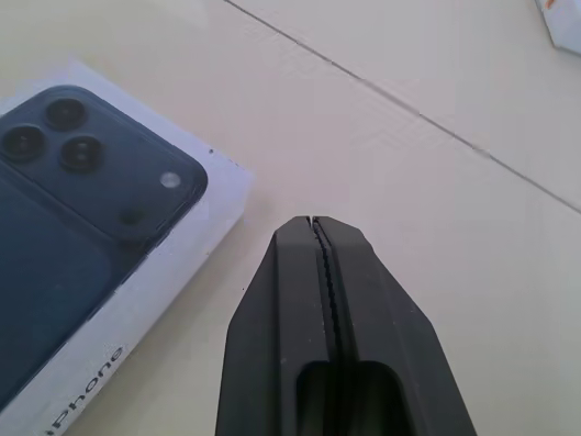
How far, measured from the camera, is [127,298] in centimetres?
12.8

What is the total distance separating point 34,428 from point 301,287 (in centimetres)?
8.8

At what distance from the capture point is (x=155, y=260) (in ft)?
0.445

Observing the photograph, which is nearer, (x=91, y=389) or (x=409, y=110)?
(x=91, y=389)

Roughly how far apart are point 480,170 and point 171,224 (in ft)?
0.576

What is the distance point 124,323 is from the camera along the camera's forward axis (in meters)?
0.127

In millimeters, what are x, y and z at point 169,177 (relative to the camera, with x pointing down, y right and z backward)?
(-14, -42, -149)

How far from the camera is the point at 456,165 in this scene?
23.7 centimetres

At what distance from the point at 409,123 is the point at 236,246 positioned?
13.4 centimetres

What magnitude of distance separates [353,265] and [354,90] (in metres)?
0.195

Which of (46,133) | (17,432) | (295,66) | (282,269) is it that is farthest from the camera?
(295,66)

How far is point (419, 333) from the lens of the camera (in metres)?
0.066

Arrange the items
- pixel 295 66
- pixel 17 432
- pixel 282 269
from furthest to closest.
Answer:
pixel 295 66 > pixel 17 432 > pixel 282 269

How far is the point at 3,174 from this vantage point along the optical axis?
133 millimetres

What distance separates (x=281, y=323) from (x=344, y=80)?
0.700 feet

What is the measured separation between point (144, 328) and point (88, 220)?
3.8 cm

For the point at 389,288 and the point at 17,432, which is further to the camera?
the point at 17,432

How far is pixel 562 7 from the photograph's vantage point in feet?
1.107

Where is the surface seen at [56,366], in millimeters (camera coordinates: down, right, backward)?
(39, -61, -111)

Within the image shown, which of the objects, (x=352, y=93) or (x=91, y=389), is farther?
(x=352, y=93)

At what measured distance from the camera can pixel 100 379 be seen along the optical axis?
12.2 cm

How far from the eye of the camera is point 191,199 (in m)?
0.148

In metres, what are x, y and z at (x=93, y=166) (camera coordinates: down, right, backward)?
(-0.017, -0.066, -0.143)
